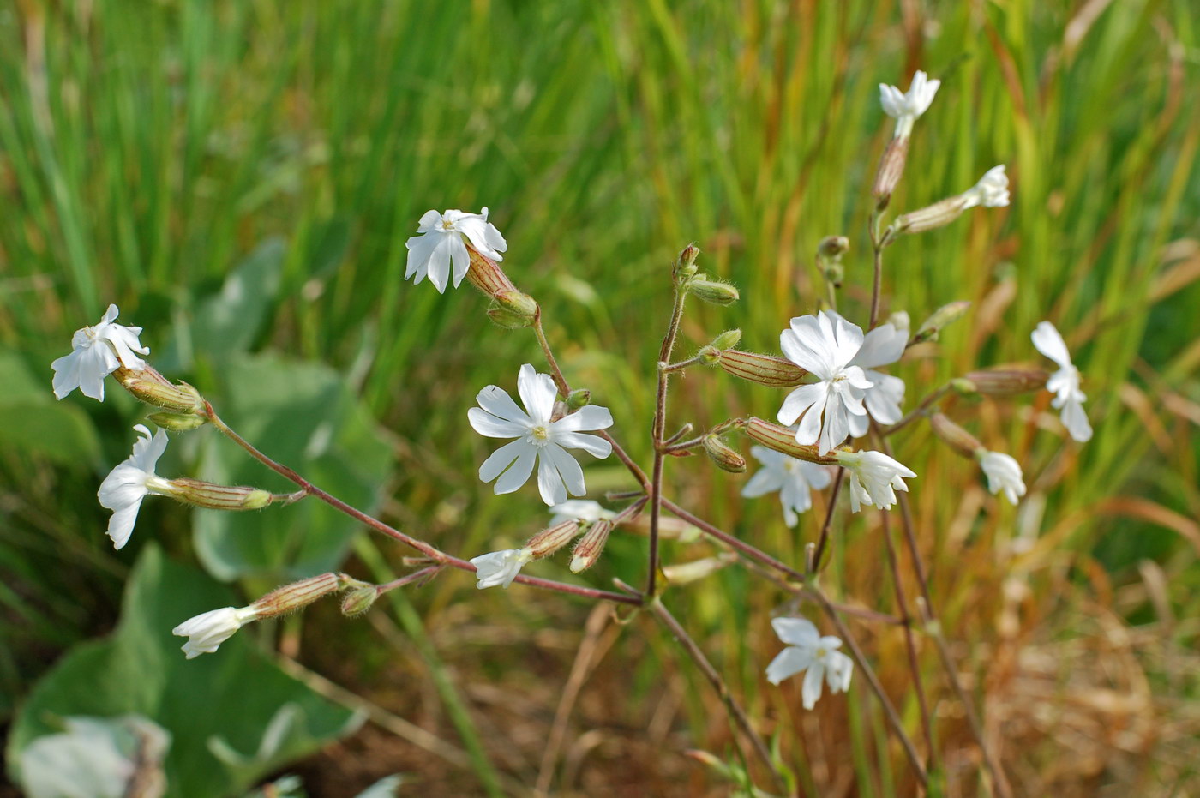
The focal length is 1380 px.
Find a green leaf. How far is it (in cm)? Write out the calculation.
Location: (302, 444)
Edges: (266, 576), (311, 365)
Apparent size = √((311 − 266)² + (576 − 365)²) = 216 px
Physical size ≈ 5.5 cm
Distance from the camera = focal length × physical size / apparent size = 1380 × 5.5 / 216 = 35.1 cm
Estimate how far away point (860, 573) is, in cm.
33.9
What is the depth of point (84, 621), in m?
0.377
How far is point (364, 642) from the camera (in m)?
0.386
